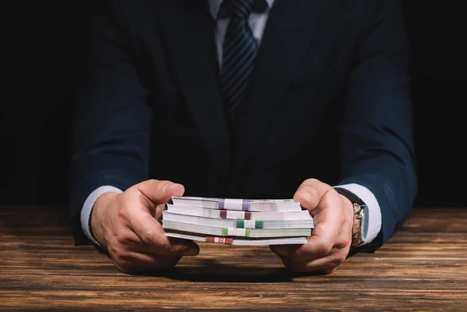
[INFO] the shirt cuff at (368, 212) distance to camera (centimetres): 105.0
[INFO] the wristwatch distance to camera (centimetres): 101.7
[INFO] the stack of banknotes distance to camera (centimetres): 89.6
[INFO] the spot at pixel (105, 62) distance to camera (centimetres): 128.0
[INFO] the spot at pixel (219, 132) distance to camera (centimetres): 125.6
